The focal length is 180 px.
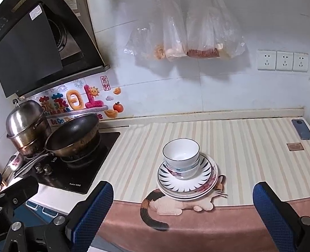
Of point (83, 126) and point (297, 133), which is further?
point (83, 126)

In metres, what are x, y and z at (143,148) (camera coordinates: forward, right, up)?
(0.827, -0.056, -0.107)

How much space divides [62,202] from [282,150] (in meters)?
0.977

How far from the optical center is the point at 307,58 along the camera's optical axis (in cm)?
55.5

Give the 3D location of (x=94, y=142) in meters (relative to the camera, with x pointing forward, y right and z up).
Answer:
(0.834, -0.300, -0.076)

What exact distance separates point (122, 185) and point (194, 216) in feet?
1.025

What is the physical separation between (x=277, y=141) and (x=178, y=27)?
2.105 feet

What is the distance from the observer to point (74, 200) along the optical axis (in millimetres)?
649

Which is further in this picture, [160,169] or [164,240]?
[160,169]

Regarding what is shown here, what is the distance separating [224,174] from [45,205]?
80.3 centimetres

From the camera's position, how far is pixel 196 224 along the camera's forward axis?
0.465 metres

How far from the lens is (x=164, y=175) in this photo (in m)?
0.609

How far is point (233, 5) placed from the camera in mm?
549

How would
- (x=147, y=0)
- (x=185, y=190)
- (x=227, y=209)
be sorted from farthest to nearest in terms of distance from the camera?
(x=147, y=0) → (x=185, y=190) → (x=227, y=209)

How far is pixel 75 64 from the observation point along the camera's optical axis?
77.3cm

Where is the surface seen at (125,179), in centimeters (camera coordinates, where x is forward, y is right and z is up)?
(69.1, -12.5, -21.5)

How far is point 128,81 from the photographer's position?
0.888 metres

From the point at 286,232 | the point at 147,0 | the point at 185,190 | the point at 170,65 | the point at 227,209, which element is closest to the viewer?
the point at 286,232

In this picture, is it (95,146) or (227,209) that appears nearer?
(227,209)

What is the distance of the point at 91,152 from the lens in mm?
812

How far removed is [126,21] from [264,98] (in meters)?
0.766

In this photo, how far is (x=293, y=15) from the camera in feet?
1.554

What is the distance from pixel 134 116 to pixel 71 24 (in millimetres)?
609
